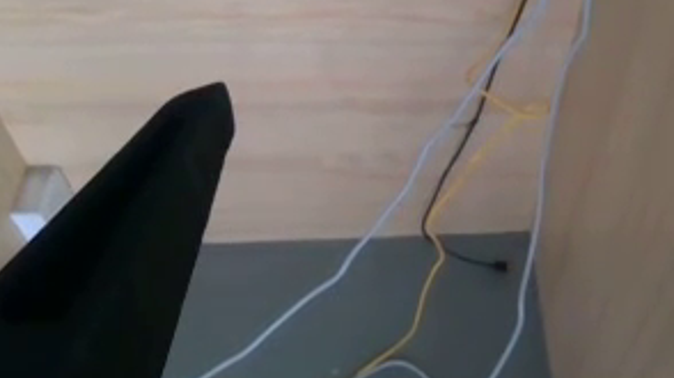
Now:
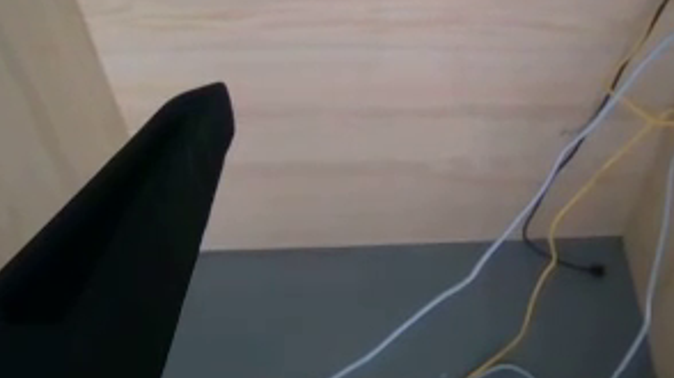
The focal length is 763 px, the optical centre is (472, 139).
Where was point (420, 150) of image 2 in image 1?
[306, 144]
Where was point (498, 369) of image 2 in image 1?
[389, 365]
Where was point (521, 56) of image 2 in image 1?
[391, 49]
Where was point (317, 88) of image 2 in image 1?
[190, 82]
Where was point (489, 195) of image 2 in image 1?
[384, 191]
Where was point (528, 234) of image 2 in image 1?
[431, 230]
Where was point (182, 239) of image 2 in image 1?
on the gripper
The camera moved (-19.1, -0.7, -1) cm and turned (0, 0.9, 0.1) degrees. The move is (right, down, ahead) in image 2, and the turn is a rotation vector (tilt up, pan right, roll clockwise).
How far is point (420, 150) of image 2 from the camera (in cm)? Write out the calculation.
Match in image 1: (306, 144)
Lens distortion: small
With the camera's turn undone = (306, 144) rotated by (0, -0.9, -0.1) degrees = (293, 144)
Parallax in x = 293 - 420 = -127 px
Pixels from centre = 293 - 472 = -179 px
Depth = (focal length * move right - pixels from centre * move ahead) / parallax = (763 * (-19.1) - (-179) * (-1)) / (-127) = (-14573.3 - 179) / (-127) = -14752.3 / (-127) = 116.2 cm
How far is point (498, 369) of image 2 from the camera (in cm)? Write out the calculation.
Match in image 1: (389, 365)
Lens distortion: small
With the camera's turn undone = (389, 365) rotated by (0, -0.9, -0.1) degrees = (377, 366)
Parallax in x = 377 - 498 = -121 px
Pixels from centre = 377 - 472 = -95 px
Depth = (focal length * move right - pixels from centre * move ahead) / parallax = (763 * (-19.1) - (-95) * (-1)) / (-121) = (-14573.3 - 95) / (-121) = -14668.3 / (-121) = 121.2 cm
